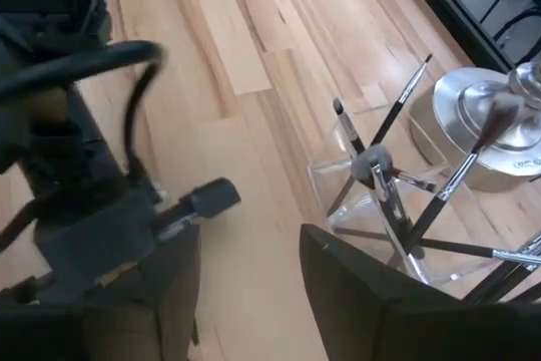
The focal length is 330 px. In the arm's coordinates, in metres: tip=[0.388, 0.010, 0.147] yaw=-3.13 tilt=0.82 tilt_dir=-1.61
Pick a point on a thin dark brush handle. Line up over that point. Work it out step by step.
Thin dark brush handle: pixel (396, 109)
Spot straight below the gripper: (225, 297)
Offset right in the image: about 0.122 m
Offset up in the image: about 0.124 m
Image right, in the arm's axes = (cos(yaw), sin(yaw)) = (cos(-3.13), sin(-3.13)) = (-1.000, -0.012)
Image up, in the arm's axes = (-sin(yaw), cos(yaw)) = (0.012, -1.000)
Move = offset right * image right + offset up * image up = 0.122 * (-1.000, -0.012) + 0.124 * (0.012, -1.000) = (-0.121, -0.125) m
Target = tip + move = (0.388, 0.010) + (-0.121, -0.125) = (0.267, -0.115) m
Length of the move = sqrt((-0.121)^2 + (-0.125)^2) = 0.174 m
Lined up to begin with (within 0.02 m)? 0.174 >= 0.02, so no
